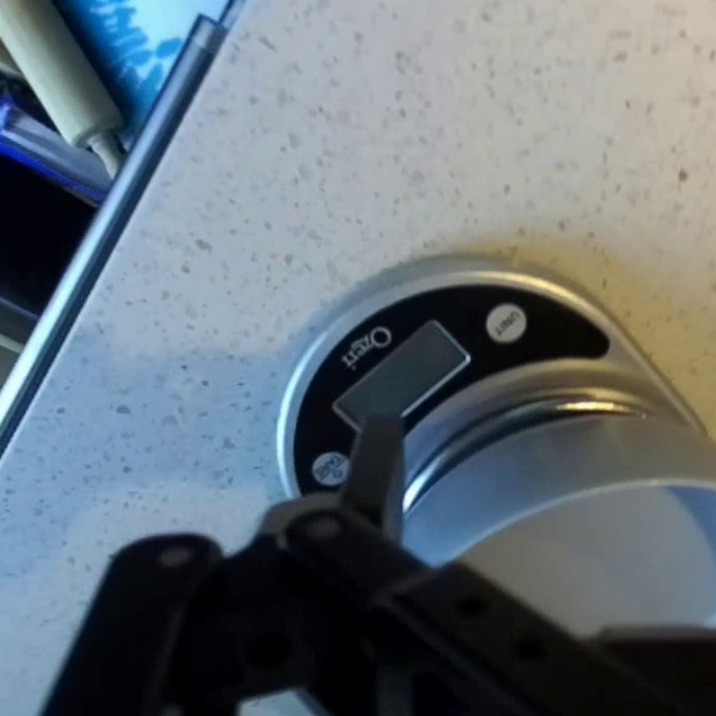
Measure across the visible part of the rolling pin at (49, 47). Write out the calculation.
True span ≈ 6.1 cm
Edge pixels: (18, 68), (72, 34)
Span in pixels = √((72 - 18)² + (68 - 34)²) = 64 px
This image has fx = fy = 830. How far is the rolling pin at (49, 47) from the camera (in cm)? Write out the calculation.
Depth = focal length · true span / span in pixels = 830 · 6.1 / 64 = 79.1 cm
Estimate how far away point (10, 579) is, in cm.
35.3
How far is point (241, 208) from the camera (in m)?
0.298
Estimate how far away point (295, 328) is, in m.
0.322
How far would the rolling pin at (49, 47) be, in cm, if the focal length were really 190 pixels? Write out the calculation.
Depth = focal length · true span / span in pixels = 190 · 6.1 / 64 = 18.1 cm
